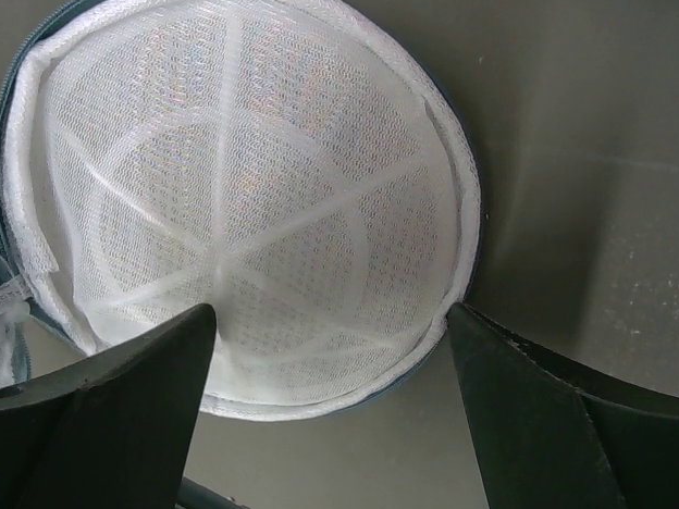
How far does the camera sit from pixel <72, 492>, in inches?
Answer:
Roughly 3 in from the viewpoint.
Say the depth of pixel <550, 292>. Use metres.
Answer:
Somewhere near 0.14 m.
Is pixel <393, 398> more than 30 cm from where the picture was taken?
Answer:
No.
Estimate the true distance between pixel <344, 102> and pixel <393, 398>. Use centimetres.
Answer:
Around 11 cm.
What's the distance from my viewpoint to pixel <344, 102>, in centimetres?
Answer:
I'd say 13 cm.
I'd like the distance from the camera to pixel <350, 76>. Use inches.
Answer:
5 in from the camera.
